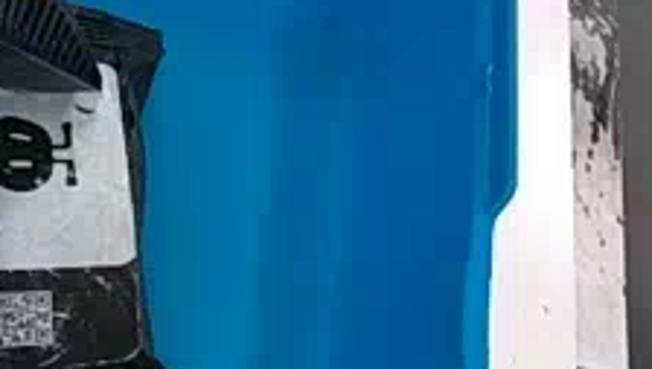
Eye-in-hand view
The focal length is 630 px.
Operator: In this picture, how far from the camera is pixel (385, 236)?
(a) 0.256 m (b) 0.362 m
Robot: a
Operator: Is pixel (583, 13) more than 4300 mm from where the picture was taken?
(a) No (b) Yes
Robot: a
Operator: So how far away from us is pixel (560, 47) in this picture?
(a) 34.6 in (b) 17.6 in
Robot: b
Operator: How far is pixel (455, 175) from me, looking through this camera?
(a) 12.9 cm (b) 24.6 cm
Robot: b
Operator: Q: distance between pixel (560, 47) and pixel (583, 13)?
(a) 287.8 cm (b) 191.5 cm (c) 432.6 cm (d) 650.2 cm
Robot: b
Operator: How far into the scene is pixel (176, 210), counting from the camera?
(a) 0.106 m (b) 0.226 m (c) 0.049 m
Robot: b
